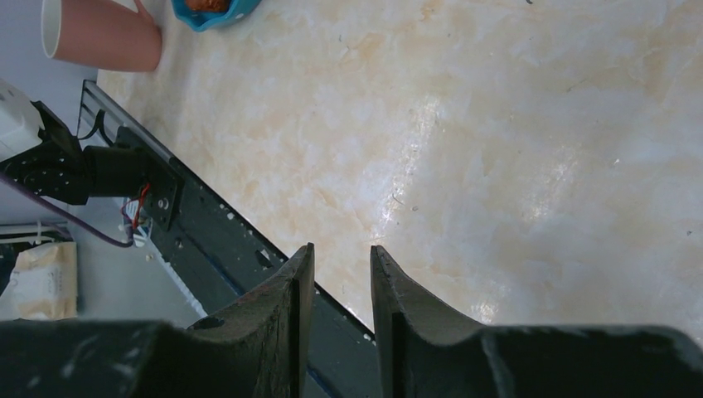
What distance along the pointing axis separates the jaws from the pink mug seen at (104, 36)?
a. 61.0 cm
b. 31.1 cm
b. 31.1 cm
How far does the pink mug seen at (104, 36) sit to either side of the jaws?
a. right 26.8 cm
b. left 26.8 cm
b. left 26.8 cm
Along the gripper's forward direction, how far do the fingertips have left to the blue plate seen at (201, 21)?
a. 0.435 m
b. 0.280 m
b. 0.280 m
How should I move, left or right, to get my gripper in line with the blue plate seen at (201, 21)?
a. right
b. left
b. left
